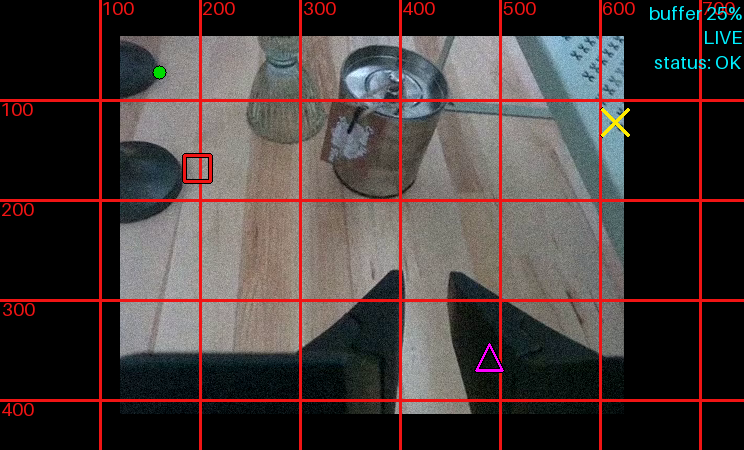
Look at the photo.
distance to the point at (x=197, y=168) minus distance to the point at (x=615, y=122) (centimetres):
13.8
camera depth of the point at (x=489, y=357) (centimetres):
6.8
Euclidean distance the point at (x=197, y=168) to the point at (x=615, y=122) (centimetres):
28.0
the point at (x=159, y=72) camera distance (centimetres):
32.5
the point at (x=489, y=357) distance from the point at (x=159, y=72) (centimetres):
37.7
